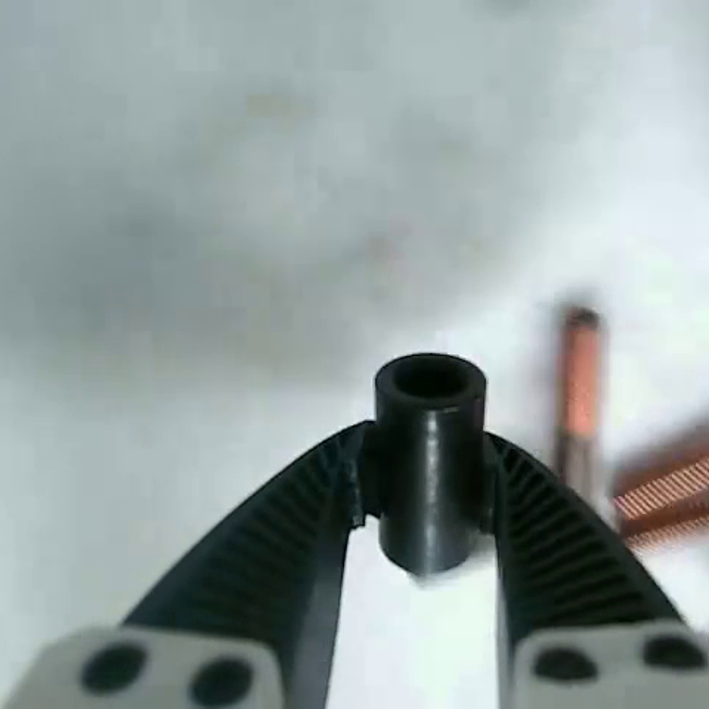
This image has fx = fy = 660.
How wide is the small black sleeve, so I know how far to open the claw? Answer: That'd be about 0.8 in.
Estimate depth: the small black sleeve. Answer: About 4.8 in from the camera.
How much length does the small black sleeve have? Answer: around 1.7 in
